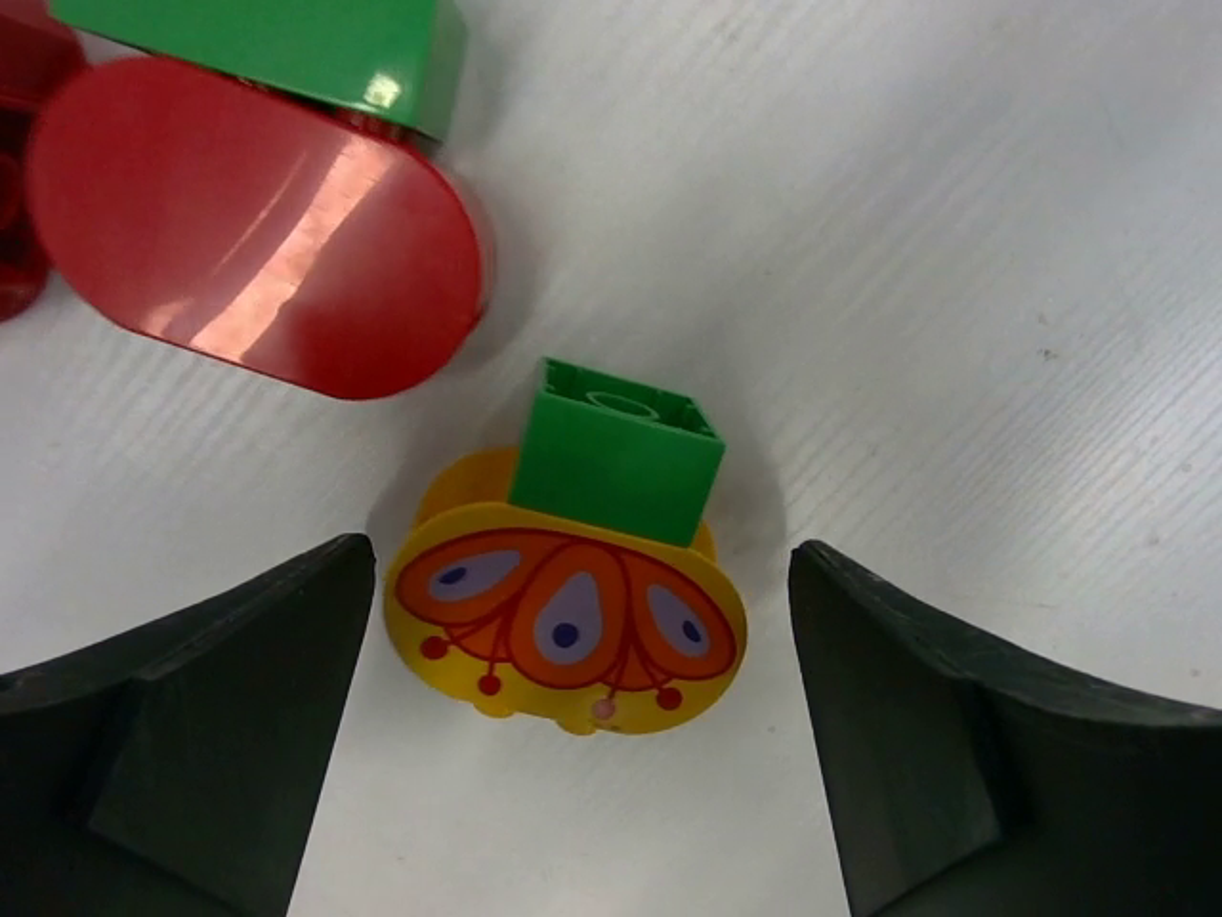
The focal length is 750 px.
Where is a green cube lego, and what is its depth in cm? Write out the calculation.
Location: (615, 451)
Endpoints: (525, 429), (712, 483)
Apparent size = √((712 - 525)² + (483 - 429)²) = 195 px
True size ≈ 3.1 cm
Distance = focal length · true size / apparent size = 750 · 3.1 / 195 = 11.9 cm
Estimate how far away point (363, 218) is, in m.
0.104
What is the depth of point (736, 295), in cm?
14.1
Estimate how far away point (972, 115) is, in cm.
13.3
